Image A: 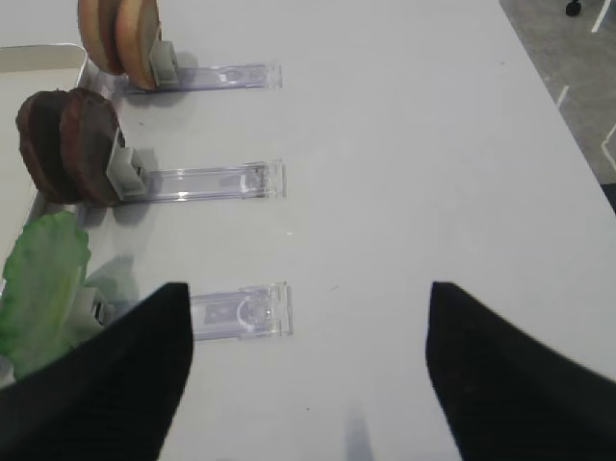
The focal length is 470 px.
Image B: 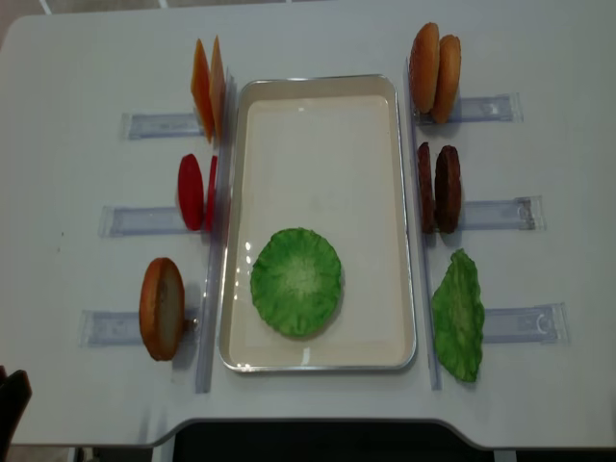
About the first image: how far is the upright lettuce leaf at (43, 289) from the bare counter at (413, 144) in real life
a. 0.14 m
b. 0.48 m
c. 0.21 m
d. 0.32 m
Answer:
d
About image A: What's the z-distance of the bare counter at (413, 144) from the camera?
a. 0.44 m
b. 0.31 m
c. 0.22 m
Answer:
a
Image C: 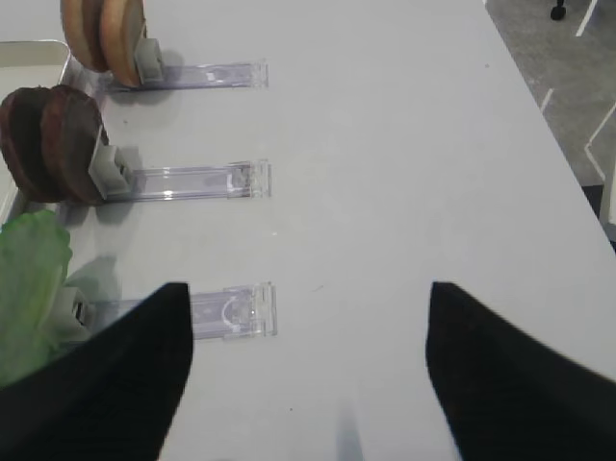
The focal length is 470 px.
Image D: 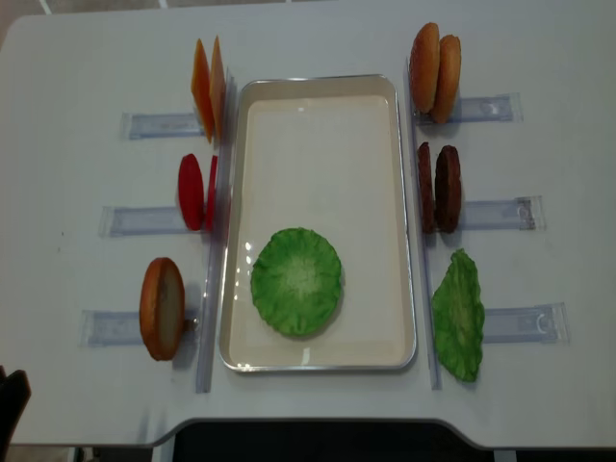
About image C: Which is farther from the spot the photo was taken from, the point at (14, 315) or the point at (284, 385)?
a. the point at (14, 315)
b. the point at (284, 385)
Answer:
b
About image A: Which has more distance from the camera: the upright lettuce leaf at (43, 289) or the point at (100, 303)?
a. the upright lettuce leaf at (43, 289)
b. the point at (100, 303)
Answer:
b
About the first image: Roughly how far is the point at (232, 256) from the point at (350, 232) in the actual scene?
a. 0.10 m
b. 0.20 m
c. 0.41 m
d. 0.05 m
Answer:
a
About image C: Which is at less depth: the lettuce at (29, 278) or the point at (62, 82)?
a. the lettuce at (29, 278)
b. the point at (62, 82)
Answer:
a
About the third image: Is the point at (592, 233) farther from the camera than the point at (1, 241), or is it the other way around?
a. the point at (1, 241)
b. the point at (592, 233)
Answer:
b
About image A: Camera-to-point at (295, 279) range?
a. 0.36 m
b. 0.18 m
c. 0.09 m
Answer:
a
